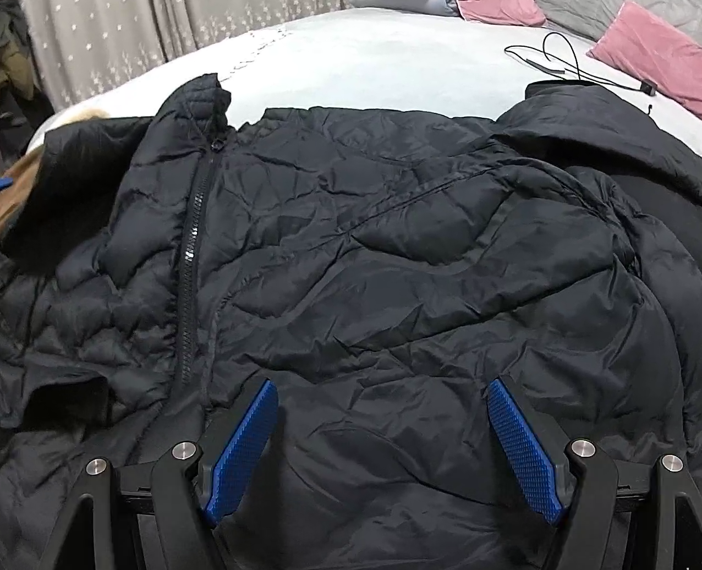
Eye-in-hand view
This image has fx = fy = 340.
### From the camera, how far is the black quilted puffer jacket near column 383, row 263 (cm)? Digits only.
15.7

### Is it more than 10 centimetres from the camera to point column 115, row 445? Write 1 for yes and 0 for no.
1

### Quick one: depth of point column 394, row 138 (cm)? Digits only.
32.0

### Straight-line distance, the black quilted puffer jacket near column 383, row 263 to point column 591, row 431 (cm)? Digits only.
12.0

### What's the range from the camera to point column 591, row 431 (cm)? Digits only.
10.5

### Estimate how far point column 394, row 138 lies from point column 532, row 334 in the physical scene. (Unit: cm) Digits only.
26.0

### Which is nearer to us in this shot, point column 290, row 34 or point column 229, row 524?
point column 229, row 524

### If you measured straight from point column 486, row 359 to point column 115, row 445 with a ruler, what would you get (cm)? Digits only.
20.2

